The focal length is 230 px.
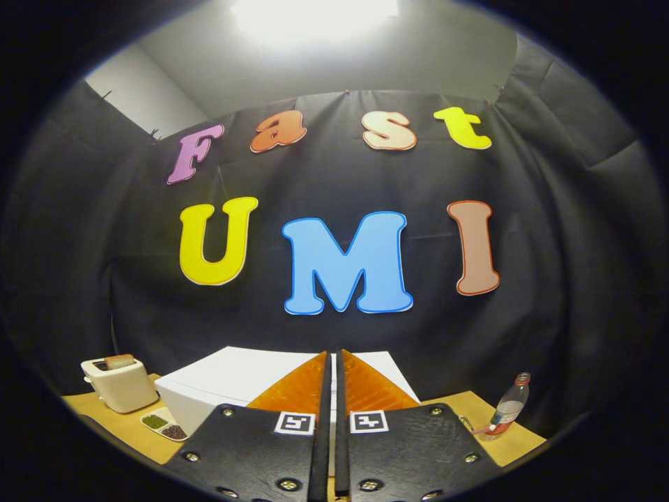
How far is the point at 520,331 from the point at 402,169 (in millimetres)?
673

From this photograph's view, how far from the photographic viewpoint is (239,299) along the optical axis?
0.589 metres

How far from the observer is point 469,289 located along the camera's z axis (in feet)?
1.707

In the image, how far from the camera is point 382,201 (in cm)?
60.4

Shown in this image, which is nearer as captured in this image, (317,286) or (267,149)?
(317,286)

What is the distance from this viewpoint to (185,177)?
0.723m

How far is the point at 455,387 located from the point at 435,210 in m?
0.598

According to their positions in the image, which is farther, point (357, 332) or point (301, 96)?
point (301, 96)

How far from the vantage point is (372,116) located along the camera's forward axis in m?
0.708

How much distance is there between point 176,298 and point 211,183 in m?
0.471

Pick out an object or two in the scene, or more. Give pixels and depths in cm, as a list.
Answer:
- microwave (211, 383): 26.6 cm

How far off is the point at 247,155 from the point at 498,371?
1.178 m

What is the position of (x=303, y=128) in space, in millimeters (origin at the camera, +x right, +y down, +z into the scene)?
(-113, -515, 718)

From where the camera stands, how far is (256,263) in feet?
1.987

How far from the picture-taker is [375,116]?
706mm

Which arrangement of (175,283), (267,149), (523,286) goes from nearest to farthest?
1. (523,286)
2. (175,283)
3. (267,149)

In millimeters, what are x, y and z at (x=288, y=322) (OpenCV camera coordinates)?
(-120, 214, 562)

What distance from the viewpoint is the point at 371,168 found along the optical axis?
638 mm
